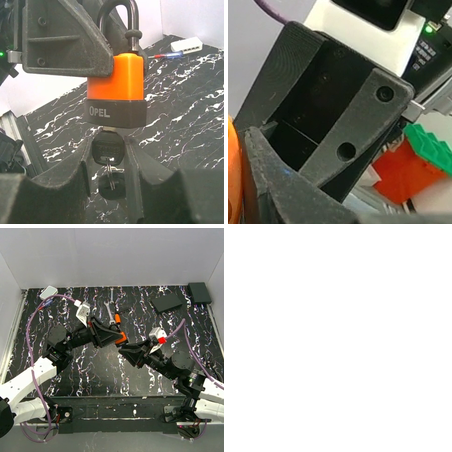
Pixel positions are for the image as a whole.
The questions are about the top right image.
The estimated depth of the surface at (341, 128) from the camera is 21 centimeters.
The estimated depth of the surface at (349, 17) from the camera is 23 centimeters.
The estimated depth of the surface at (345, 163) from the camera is 20 centimeters.
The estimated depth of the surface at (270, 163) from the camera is 11 centimeters.
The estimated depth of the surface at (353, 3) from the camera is 23 centimeters.
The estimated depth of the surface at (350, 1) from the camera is 23 centimeters.
